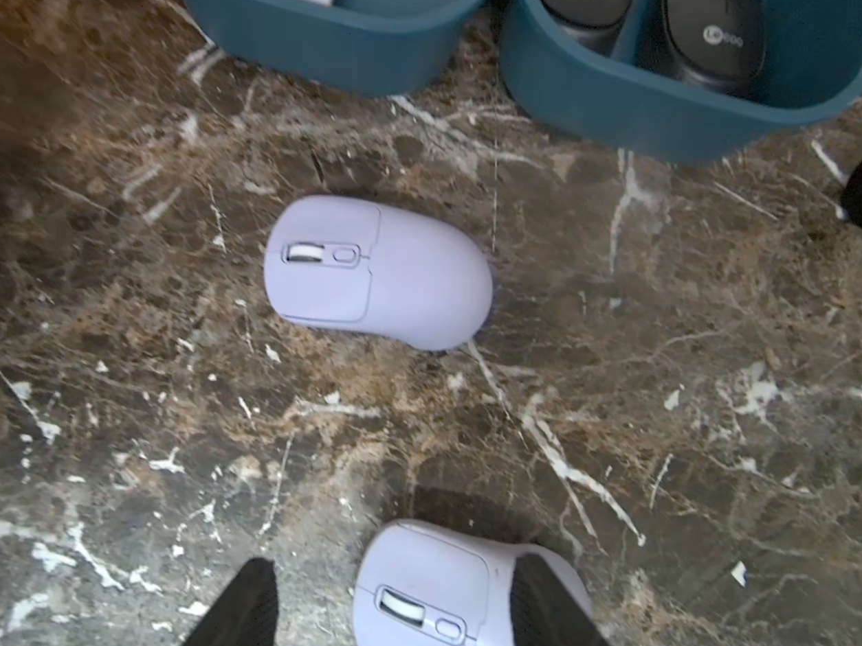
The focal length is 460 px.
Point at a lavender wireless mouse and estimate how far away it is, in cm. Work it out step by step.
Position in the image: (366, 267)
Endpoints: (266, 249), (491, 295)
Size in the image = √((491 - 266)² + (295 - 249)²) = 230 px
True size ≈ 10.8 cm
Depth = focal length · true size / size in the image = 460 · 10.8 / 230 = 21.6 cm
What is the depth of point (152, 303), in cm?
22.7
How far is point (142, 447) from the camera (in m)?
0.218
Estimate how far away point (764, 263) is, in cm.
25.3
